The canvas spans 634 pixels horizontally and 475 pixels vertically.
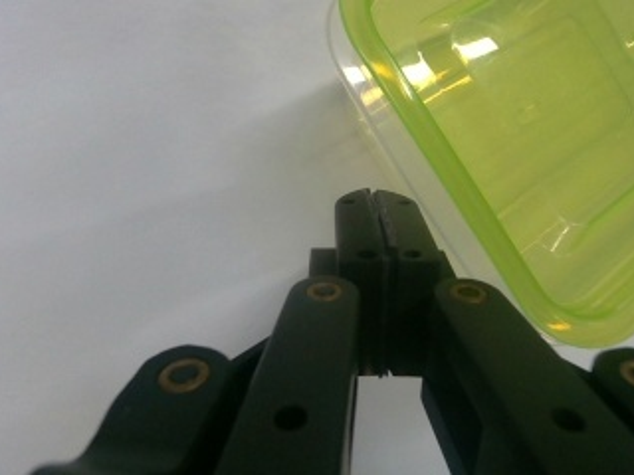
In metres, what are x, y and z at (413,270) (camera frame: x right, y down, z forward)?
(0.018, 0.006, 0.081)

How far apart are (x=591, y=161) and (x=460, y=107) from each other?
0.192ft

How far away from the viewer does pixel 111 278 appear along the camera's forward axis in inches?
4.72

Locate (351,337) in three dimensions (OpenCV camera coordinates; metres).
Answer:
(0.005, 0.015, 0.065)

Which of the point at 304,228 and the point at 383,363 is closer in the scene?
the point at 383,363

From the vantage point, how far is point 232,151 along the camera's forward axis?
132mm

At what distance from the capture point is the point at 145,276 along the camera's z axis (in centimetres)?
12.2

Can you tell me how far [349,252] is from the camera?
0.279 feet

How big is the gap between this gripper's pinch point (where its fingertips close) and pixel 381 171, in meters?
0.034

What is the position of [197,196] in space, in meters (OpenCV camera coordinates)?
(-0.035, -0.012, 0.128)

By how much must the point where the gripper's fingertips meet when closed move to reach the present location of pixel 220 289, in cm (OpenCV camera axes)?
(-3.9, 2.0, 1.8)

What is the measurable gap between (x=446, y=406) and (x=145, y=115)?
11.2 cm

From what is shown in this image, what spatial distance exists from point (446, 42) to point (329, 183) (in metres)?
0.064

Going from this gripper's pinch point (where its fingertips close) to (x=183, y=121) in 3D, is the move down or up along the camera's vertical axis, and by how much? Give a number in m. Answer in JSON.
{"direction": "up", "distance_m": 0.030}

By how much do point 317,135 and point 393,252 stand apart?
6.5 cm

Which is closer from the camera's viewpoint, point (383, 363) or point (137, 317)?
point (383, 363)

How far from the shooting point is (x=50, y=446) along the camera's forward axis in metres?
0.111

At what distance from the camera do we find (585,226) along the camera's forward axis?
151 millimetres

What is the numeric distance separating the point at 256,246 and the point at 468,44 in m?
0.101

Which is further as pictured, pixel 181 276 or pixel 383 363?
pixel 181 276

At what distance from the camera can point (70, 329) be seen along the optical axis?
0.381 feet

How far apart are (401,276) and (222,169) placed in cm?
7.1

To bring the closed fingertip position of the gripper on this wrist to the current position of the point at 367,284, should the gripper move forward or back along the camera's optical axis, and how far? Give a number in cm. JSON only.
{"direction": "back", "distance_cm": 2.4}

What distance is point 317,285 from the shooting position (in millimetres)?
79

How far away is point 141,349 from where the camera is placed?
0.119 meters
